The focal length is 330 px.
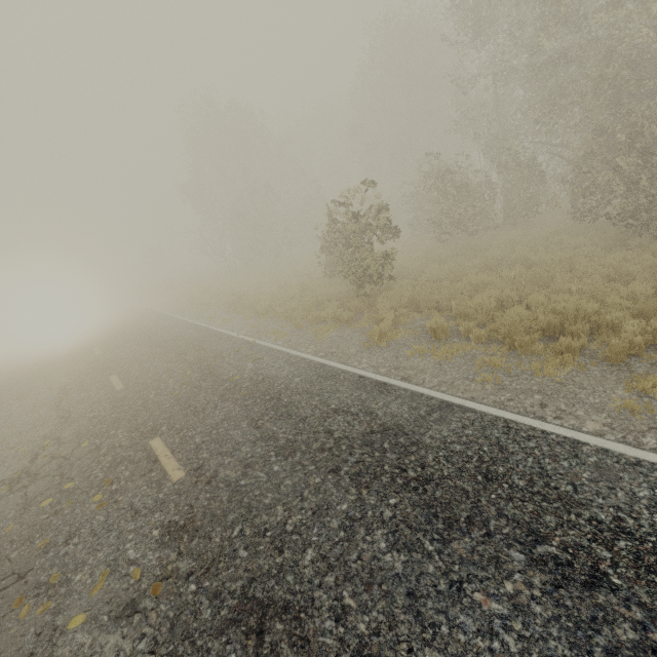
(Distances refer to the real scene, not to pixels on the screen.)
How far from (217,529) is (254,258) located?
25304mm

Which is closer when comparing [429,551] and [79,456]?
[429,551]

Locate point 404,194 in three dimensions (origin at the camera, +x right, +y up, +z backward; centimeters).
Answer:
(510, 893, -2189)

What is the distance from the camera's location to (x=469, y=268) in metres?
12.1

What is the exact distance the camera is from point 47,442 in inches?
259

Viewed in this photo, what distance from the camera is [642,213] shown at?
1041 cm

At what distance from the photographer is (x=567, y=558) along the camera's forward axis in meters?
2.70

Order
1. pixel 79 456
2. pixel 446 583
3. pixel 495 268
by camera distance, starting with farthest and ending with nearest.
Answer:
pixel 495 268 → pixel 79 456 → pixel 446 583

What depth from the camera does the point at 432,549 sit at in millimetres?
2979

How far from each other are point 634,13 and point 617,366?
11184mm

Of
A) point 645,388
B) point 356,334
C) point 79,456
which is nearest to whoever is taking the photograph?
point 645,388

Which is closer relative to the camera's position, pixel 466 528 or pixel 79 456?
pixel 466 528

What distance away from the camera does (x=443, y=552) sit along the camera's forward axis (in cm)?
293

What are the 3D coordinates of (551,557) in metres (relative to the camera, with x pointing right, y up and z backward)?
(1.85, -1.90, -2.72)

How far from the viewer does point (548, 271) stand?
9414mm

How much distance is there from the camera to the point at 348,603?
2721 millimetres

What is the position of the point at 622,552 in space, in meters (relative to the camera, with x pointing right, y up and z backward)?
(2.38, -1.82, -2.66)

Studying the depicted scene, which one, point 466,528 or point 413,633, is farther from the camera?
point 466,528

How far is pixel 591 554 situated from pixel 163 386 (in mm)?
8103

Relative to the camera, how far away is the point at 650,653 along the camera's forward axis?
6.86ft

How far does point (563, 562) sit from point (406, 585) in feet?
4.23

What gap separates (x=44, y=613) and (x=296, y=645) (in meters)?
2.69

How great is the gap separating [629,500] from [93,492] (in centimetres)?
653
